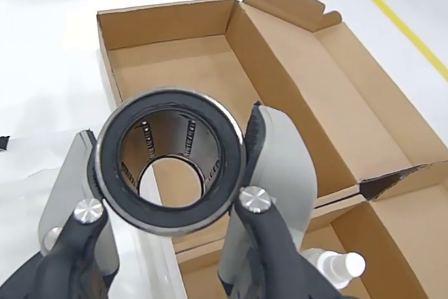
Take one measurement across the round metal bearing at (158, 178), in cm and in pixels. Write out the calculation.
Actual size ≈ 5.1 cm
Opposite edges: (133, 225), (206, 95)
Size in pixels = sqrt((206 - 133)^2 + (225 - 95)^2) = 149 px
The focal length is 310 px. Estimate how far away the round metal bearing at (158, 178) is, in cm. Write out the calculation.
Distance from the camera = focal length * actual size / size in pixels = 310 * 5.1 / 149 = 10.6 cm
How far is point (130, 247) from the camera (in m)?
0.33
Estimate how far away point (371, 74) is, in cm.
51.6
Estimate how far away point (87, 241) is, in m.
0.08
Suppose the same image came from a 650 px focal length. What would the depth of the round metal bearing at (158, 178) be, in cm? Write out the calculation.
Distance from the camera = focal length * actual size / size in pixels = 650 * 5.1 / 149 = 22.2 cm
